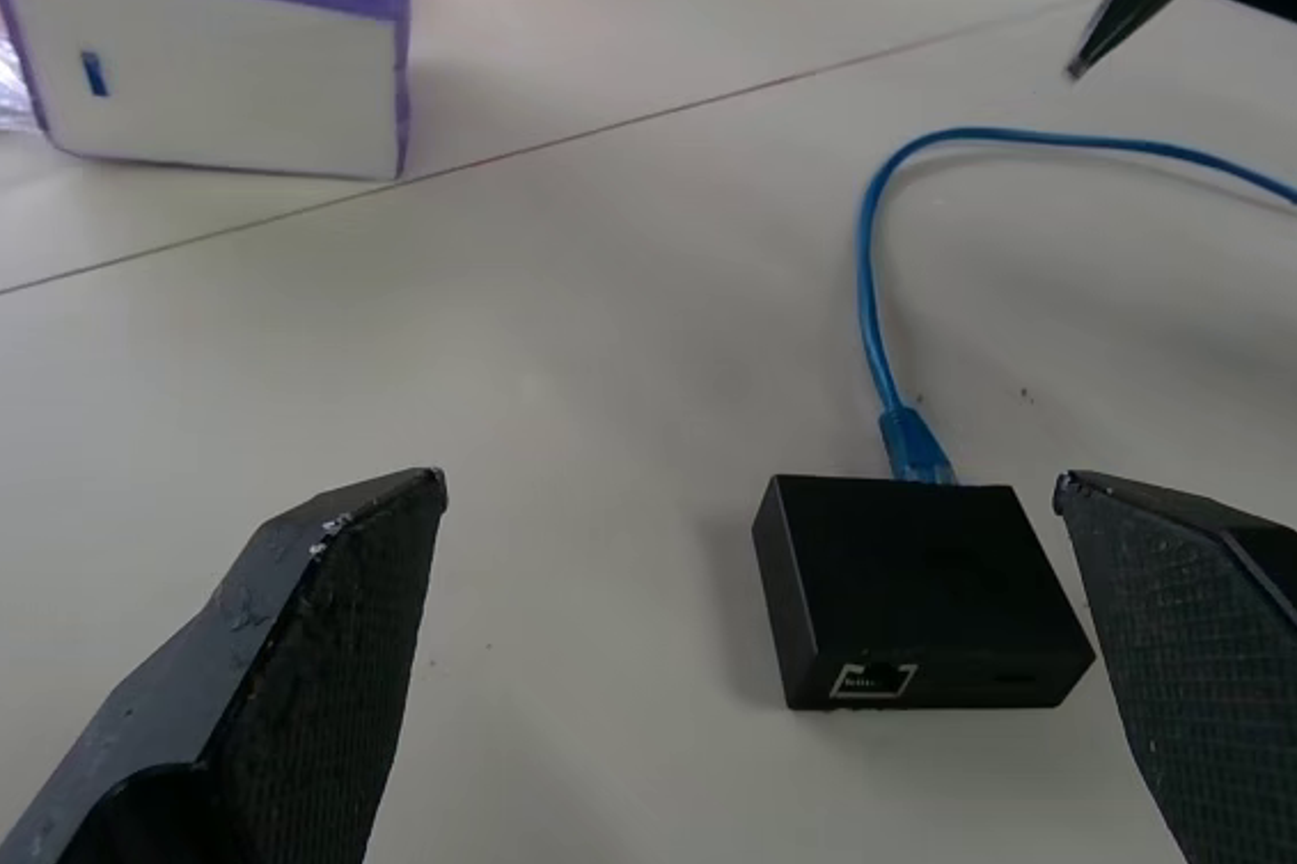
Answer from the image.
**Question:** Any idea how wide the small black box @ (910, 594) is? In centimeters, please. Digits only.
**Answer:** 5.6

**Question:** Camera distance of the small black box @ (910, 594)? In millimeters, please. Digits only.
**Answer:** 165

